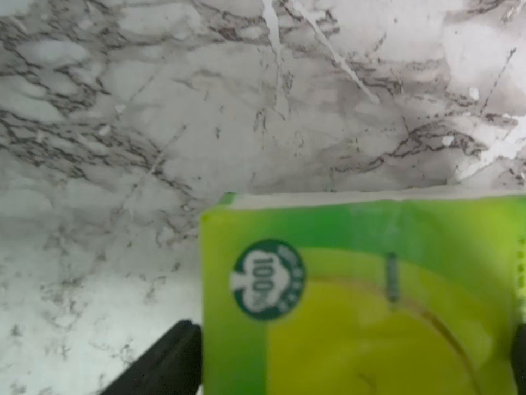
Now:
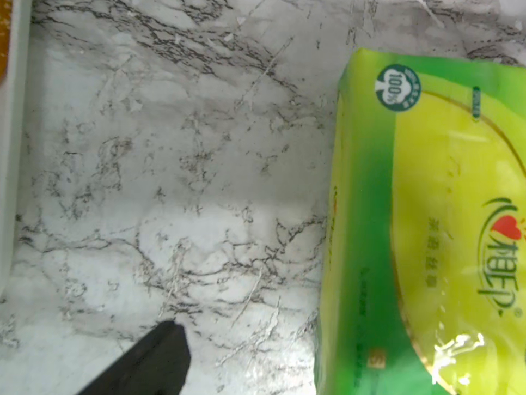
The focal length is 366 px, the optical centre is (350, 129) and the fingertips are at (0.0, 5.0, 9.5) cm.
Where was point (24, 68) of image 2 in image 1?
out of view
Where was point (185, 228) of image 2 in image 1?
[48, 376]
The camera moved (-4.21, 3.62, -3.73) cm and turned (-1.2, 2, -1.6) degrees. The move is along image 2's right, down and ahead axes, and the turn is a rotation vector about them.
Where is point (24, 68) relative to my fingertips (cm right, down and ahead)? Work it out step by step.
Match in image 1: out of view, so can't triangulate
Estimated depth ≈ 15.7 cm
Right of the camera = (x - centre x) * depth / focal length = (24 - 350) * 15.7 / 366 = -14.0 cm
Down from the camera = (y - centre y) * depth / focal length = (68 - 129) * 15.7 / 366 = -2.6 cm
From the fingertips = (right, down, depth) - fingertips = (-14.0, -2.6, 15.7) - (0.0, 5.0, 9.5) = (-14.0, -7.6, 6.2) cm
Would closing now pinch that exact spot? no
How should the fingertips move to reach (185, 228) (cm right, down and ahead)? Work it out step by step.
Match in image 1: (48, 376)
Lens distortion: small
Without the rotation = (48, 376) rotated by (1.2, -2, 1.6) degrees = (23, 363)
Shift in x = 23 - 185 = -162 px
Pixels from centre = 23 - 350 = -327 px
Depth = (focal length * move right - pixels from centre * move ahead) / shift = (366 * (-4.21) - (-327) * (-3.73)) / (-162) = (-1540.86 - 1219.71) / (-162) = -2760.57 / (-162) = 17.0 cm
Right of the camera ≈ -7.7 cm
Down from the camera ≈ 4.3 cm
From the fingertips = (right, down, depth) - fingertips = (-7.7, 4.3, 17.0) - (0.0, 5.0, 9.5) = (-7.7, -0.7, 7.5) cm
Would closing now pinch that exact spot? no
